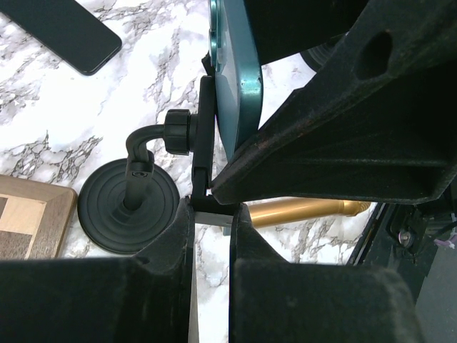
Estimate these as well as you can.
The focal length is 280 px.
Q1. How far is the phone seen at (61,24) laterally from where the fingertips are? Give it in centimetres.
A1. 20.2 left

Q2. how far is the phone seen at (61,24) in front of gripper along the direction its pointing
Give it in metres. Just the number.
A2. 0.279

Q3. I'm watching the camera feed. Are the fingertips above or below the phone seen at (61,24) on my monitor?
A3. below

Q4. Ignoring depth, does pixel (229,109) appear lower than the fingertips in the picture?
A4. no

